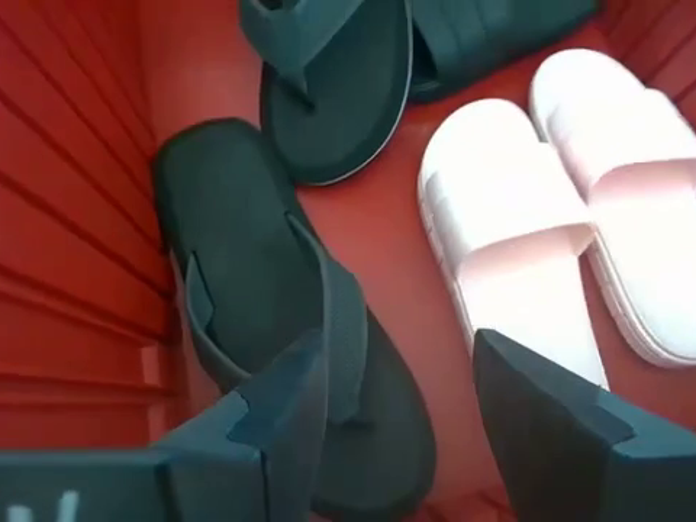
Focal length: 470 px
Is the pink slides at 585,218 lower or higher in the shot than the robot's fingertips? Higher.
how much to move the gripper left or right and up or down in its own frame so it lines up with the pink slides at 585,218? Right 128 millimetres; down 21 millimetres.
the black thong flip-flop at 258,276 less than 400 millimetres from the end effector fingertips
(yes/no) Yes.
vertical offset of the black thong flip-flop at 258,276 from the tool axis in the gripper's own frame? Down 56 millimetres.
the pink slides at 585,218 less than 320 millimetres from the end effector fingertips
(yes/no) Yes.
